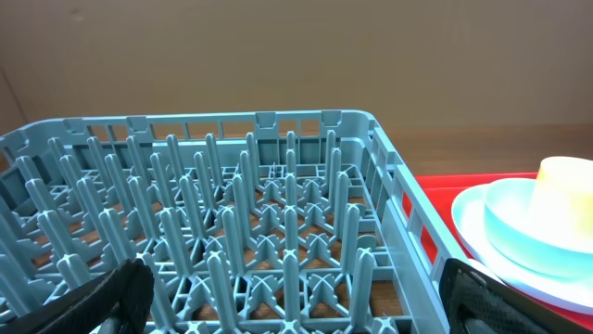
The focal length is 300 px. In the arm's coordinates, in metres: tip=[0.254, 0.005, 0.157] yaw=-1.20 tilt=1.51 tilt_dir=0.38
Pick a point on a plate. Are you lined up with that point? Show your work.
Plate: pixel (491, 250)
Spot straight below the gripper: below the picture
Offset right in the picture ≈ 0.198 m
Offset up in the picture ≈ 0.160 m
Picture right, in the arm's axes = (cos(yaw), sin(yaw)) = (cos(-1.20), sin(-1.20)) = (0.362, -0.932)
Picture up, in the arm's axes = (-sin(yaw), cos(yaw)) = (0.932, 0.362)
Move = offset right × picture right + offset up × picture up = 0.198 × (0.362, -0.932) + 0.160 × (0.932, 0.362) = (0.221, -0.127) m
New position = tip + move = (0.254, 0.005) + (0.221, -0.127) = (0.475, -0.122) m
Length of the move = √(0.221² + (-0.127)²) = 0.255 m
Lined up (within 0.02 m)? 0.255 ≥ 0.02, so no
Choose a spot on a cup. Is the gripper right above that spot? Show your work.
Cup: pixel (565, 181)
Spot straight below the gripper: below the picture
Offset right in the picture ≈ 0.243 m
Offset up in the picture ≈ 0.164 m
Picture right, in the arm's axes = (cos(yaw), sin(yaw)) = (cos(-1.20), sin(-1.20)) = (0.362, -0.932)
Picture up, in the arm's axes = (-sin(yaw), cos(yaw)) = (0.932, 0.362)
Move = offset right × picture right + offset up × picture up = 0.243 × (0.362, -0.932) + 0.164 × (0.932, 0.362) = (0.241, -0.167) m
New position = tip + move = (0.254, 0.005) + (0.241, -0.167) = (0.495, -0.162) m
Length of the move = √(0.241² + (-0.167)²) = 0.293 m
Lined up (within 0.02 m)? 0.293 ≥ 0.02, so no
